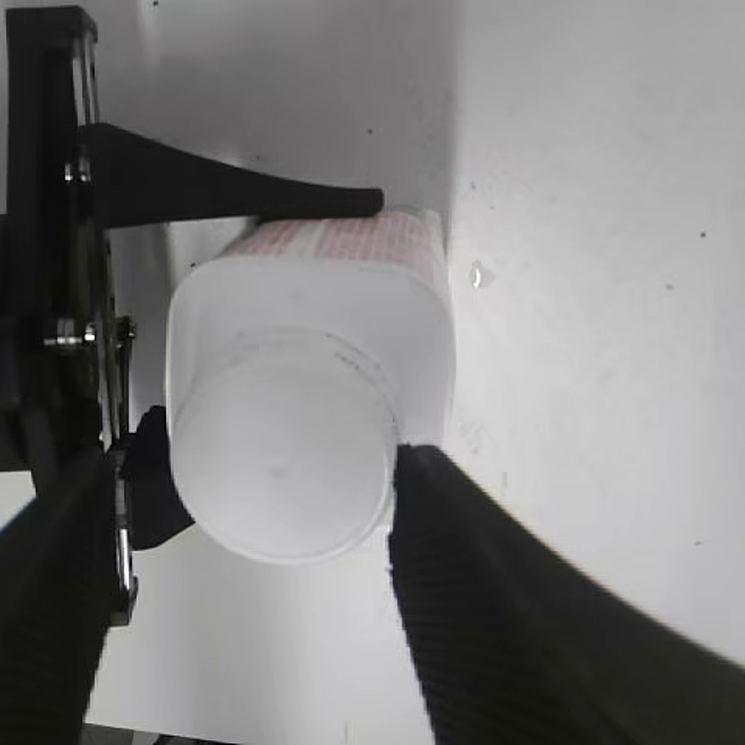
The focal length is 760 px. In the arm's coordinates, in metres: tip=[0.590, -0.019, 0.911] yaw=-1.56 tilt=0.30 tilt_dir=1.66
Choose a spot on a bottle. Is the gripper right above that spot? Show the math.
Bottle: pixel (312, 345)
Spot straight below the gripper: (267, 478)
Offset right in the picture ≈ 0.004 m
Offset up in the picture ≈ 0.021 m
Picture right, in the arm's axes = (cos(yaw), sin(yaw)) = (cos(-1.56), sin(-1.56)) = (0.011, -1.000)
Picture up, in the arm's axes = (-sin(yaw), cos(yaw)) = (1.000, 0.011)
Move = offset right × picture right + offset up × picture up = 0.004 × (0.011, -1.000) + 0.021 × (1.000, 0.011) = (0.021, -0.004) m
Goal = tip + move = (0.590, -0.019) + (0.021, -0.004) = (0.611, -0.023) m
Length of the move = √(0.021² + (-0.004)²) = 0.021 m
Lined up (within 0.02 m)? 0.021 ≥ 0.02, so no
